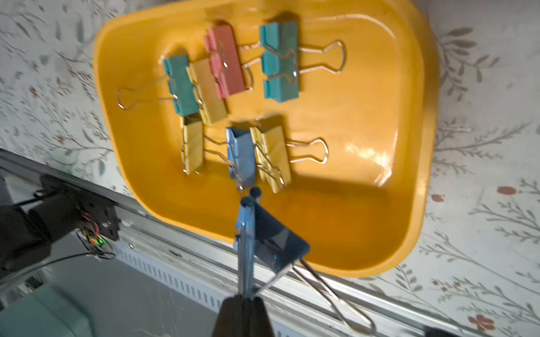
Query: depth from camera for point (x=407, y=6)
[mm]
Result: 121 mm
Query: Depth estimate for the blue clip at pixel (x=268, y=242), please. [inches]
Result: 4 in
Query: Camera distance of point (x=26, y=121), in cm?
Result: 46 cm
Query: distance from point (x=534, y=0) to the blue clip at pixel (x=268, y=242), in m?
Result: 0.18 m
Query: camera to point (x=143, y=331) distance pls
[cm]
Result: 56 cm
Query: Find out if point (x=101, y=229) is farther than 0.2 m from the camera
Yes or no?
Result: yes
